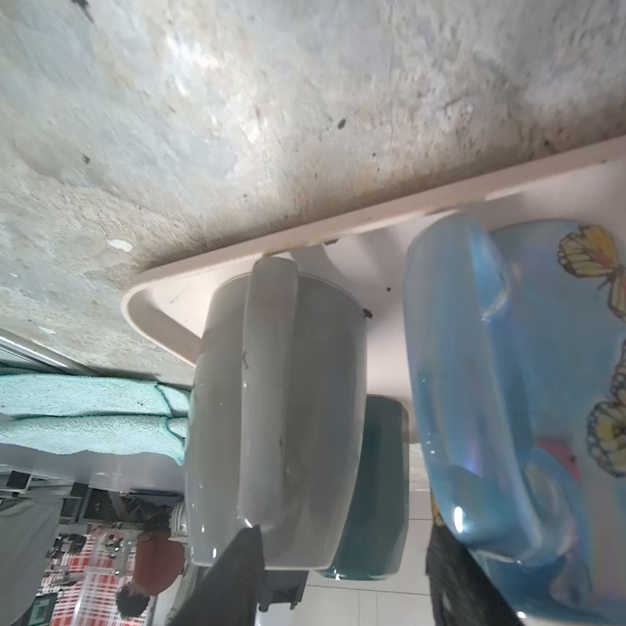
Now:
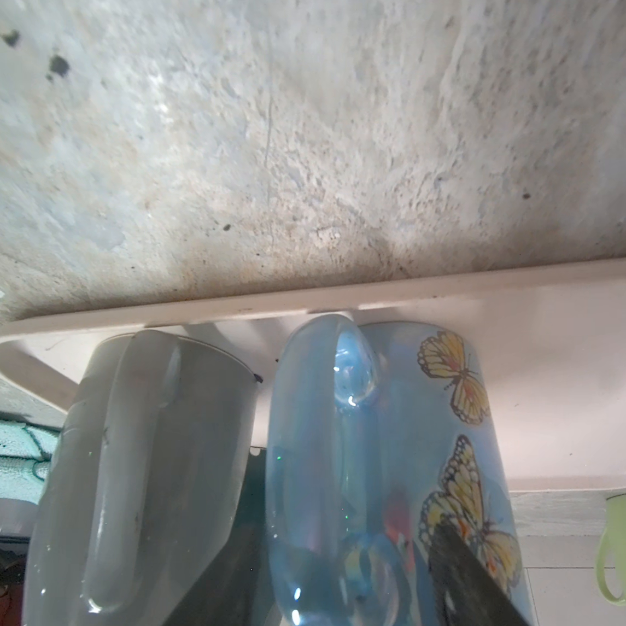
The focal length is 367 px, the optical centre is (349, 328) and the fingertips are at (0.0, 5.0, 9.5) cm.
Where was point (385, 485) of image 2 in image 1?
[533, 405]
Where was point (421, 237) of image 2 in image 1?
[580, 88]
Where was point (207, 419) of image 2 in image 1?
[327, 353]
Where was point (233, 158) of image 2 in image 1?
[352, 21]
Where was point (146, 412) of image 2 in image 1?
[276, 343]
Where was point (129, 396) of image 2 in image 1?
[260, 324]
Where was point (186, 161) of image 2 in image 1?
[300, 38]
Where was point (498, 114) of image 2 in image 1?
out of view
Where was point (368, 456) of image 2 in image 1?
[507, 376]
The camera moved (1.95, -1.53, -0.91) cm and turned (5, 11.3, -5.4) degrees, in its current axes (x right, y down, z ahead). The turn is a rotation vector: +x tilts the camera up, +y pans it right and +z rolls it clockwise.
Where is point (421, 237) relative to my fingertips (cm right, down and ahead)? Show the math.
Match in image 1: (580, 88)
Lens distortion: small
Corrected for the turn = (580, 88) rotated by (-5, -11.3, 5.4) degrees = (498, 168)
Disparity in x = 498 - 421 = 77 px
Pixels from centre = 498 - 349 = 149 px
Depth = (focal length * move right - pixels from centre * move ahead) / disparity = (367 * 1.95 - 149 * (-0.91)) / 77 = (715.65 - (-135.59)) / 77 = 851.24 / 77 = 11.1 cm
Right of the camera: about 2.2 cm
Down from the camera: about -2.6 cm
Offset = (right, down, depth) - fingertips = (2.2, -2.6, 11.1) - (0.0, 5.0, 9.5) = (2.2, -7.6, 1.6) cm
Would closing now pinch that exact spot? no
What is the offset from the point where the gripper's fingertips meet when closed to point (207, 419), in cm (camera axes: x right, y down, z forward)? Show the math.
Match in image 1: (327, 353)
Lens distortion: small
Corrected for the turn = (327, 353) rotated by (-5, -11.3, 5.4) degrees = (248, 381)
Disparity in x = 248 - 207 = 41 px
Pixels from centre = 248 - 349 = -101 px
Depth = (focal length * move right - pixels from centre * move ahead) / disparity = (367 * 1.95 - (-101) * (-0.91)) / 41 = (715.65 - 91.91) / 41 = 623.74 / 41 = 15.2 cm
Right of the camera: about -5.8 cm
Down from the camera: about 3.5 cm
Offset = (right, down, depth) - fingertips = (-5.8, 3.5, 15.2) - (0.0, 5.0, 9.5) = (-5.8, -1.5, 5.7) cm
Would closing now pinch that exact spot? no
